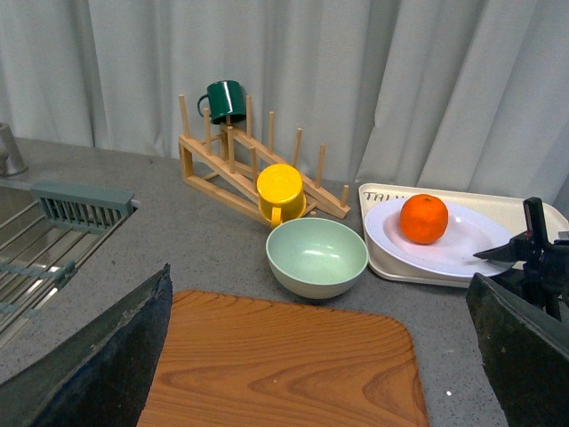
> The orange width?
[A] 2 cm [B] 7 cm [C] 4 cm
B
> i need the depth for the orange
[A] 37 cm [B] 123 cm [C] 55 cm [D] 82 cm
C
